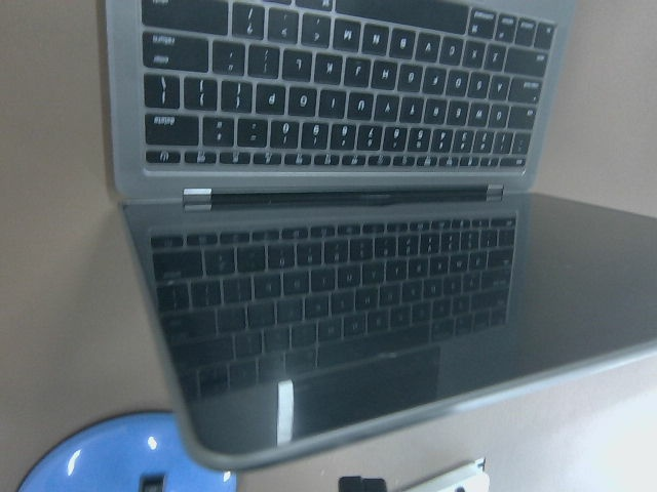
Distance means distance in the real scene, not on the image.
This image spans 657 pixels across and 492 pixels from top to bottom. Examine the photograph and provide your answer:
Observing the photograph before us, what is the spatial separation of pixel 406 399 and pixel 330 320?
0.041 meters

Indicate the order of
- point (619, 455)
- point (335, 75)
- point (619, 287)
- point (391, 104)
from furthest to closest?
point (619, 455) > point (391, 104) > point (335, 75) > point (619, 287)

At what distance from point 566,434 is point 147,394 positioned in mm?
481

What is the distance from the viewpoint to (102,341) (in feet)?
0.905

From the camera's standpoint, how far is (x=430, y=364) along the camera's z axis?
0.441ft

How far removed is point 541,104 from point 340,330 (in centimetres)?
28.8

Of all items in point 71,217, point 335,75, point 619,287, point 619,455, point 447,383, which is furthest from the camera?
point 619,455

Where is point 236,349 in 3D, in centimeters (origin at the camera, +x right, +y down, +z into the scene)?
(-2.6, 2.9, 13.7)

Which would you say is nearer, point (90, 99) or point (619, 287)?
point (619, 287)

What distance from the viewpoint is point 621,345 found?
0.146 m

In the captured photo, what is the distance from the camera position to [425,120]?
0.312 m

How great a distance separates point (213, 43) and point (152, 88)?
0.125 feet

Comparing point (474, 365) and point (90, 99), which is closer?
point (474, 365)

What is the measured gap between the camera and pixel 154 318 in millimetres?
149

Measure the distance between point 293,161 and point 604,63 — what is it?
0.913 feet

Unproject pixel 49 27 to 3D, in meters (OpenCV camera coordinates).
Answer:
(-0.127, -0.101, 0.216)

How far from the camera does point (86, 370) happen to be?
27.8 centimetres

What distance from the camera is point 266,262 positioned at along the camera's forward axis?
19.7cm

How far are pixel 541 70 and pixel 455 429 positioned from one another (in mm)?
323

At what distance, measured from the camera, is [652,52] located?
401 mm

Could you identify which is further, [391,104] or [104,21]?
[391,104]

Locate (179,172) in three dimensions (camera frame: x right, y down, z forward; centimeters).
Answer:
(-8.0, -4.1, 25.5)

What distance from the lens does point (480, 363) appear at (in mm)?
134
